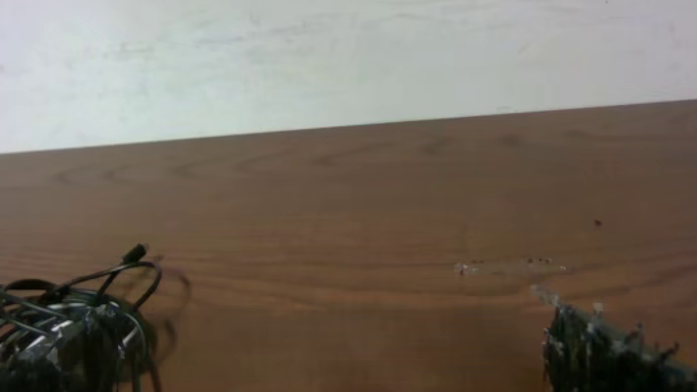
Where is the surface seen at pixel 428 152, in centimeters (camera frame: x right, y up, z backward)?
(9.2, 5.1, -50.9)

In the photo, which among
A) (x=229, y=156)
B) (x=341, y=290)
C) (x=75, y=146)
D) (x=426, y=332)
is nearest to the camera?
(x=426, y=332)

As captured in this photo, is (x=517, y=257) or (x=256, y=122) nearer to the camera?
(x=517, y=257)

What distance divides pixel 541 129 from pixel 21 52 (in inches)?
28.35

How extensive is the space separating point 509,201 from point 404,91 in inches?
8.71

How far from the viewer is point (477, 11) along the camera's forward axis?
504 mm

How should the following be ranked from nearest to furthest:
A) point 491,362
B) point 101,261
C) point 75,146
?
point 491,362, point 101,261, point 75,146

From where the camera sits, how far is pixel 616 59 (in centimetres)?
51.5

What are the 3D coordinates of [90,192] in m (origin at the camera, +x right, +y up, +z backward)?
(-0.335, 0.005, -0.539)

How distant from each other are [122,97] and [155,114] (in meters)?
0.054

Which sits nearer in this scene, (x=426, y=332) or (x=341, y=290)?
(x=426, y=332)

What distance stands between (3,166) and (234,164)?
414 mm

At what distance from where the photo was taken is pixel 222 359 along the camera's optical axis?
29.5 centimetres

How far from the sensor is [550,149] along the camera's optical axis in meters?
0.480

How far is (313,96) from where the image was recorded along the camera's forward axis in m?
0.580

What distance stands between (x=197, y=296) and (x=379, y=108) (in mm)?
345

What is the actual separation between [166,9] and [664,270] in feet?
1.944

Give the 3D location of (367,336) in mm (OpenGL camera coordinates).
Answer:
(12, -97, -299)

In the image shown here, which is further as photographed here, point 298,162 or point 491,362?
point 298,162

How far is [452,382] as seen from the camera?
0.263m

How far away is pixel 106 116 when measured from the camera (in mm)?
632

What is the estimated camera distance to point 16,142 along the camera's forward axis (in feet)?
2.227

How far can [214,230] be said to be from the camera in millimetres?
430
